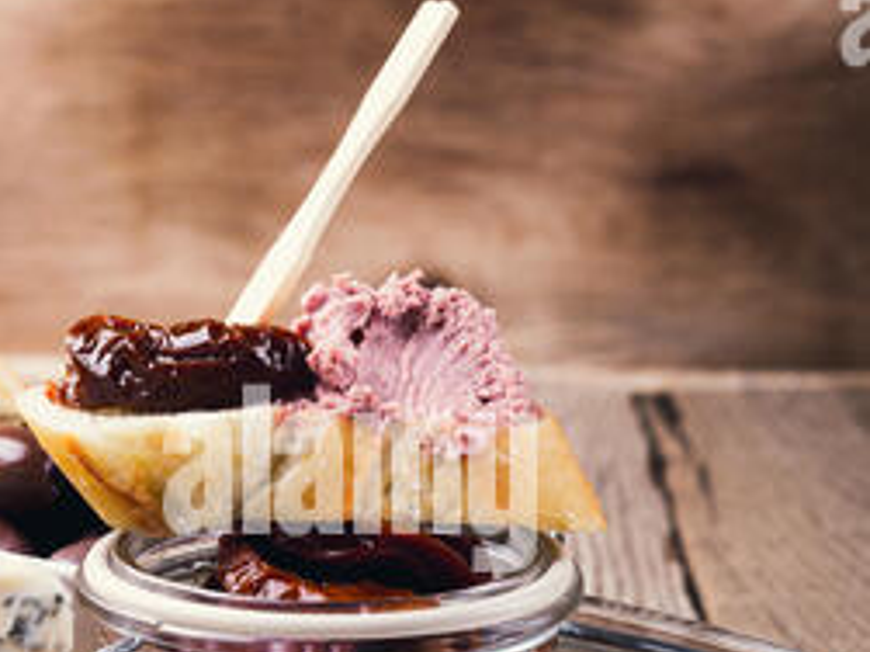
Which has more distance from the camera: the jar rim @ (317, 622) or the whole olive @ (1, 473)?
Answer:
Farther: the whole olive
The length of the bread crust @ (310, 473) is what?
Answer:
It's about 10.1 cm long.
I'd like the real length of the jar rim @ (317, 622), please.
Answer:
I make the jar rim @ (317, 622) about 8.8 cm.
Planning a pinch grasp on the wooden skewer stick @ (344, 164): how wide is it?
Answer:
It's about 0.6 cm across.
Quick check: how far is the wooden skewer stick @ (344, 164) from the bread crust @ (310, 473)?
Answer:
Close to 8.4 cm.
